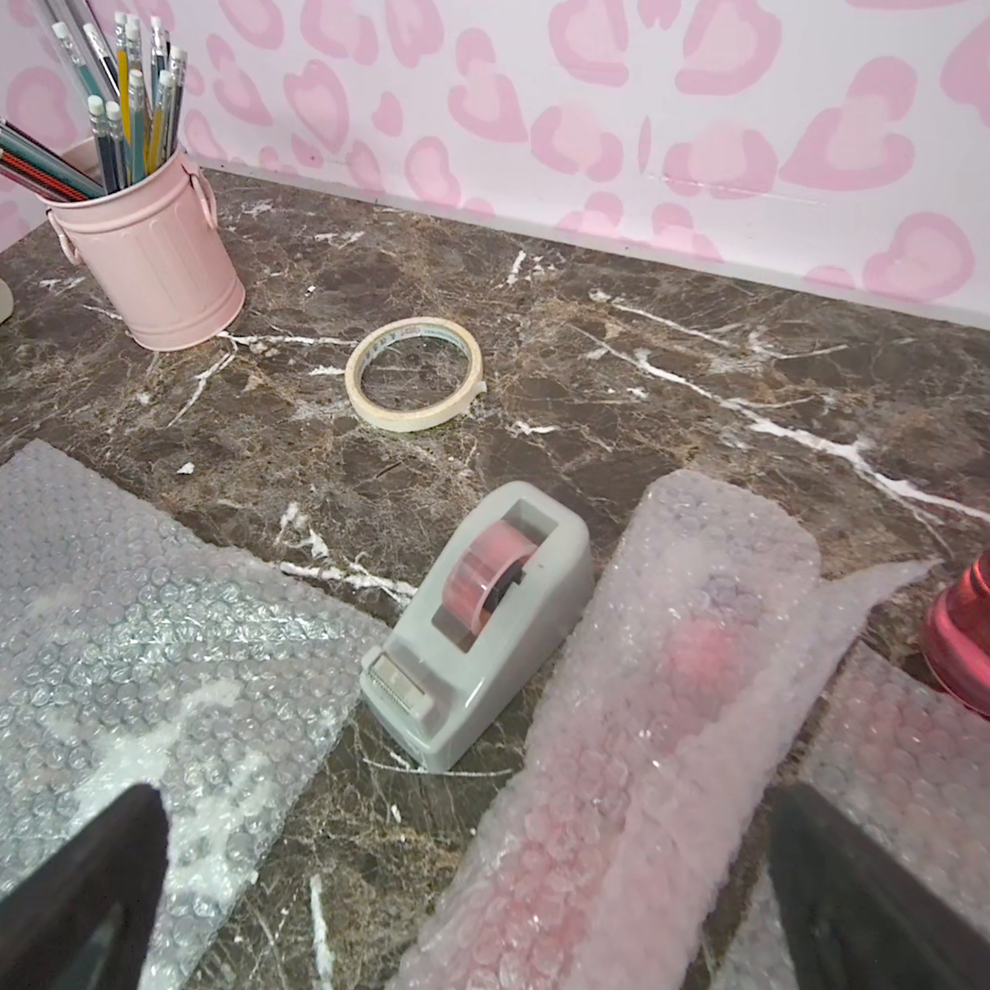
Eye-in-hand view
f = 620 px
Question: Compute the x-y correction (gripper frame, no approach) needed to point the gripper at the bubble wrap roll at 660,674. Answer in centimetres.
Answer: The in-plane displacement from the gripper axis to the bubble wrap roll at 660,674 amounts to 6.8 cm to the right and 7.2 cm down.

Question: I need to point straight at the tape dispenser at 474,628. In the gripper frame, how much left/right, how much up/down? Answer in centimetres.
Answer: Aligning the claw with the tape dispenser at 474,628 in gripper coordinates takes 0.3 cm to the right and 8.9 cm down.

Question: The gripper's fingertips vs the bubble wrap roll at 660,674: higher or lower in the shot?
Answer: The gripper's fingertips are lower in the shot.

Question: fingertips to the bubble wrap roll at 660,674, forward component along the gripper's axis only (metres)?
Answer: The fingertips would draw level with the bubble wrap roll at 660,674 after a forward move of 0.103 m.

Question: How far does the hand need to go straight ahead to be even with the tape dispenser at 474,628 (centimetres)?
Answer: Along the tool axis, the tape dispenser at 474,628 sits beyond the tool tip by 14.5 cm.

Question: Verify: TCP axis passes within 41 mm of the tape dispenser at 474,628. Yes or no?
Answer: no

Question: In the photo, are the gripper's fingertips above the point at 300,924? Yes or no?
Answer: Yes.

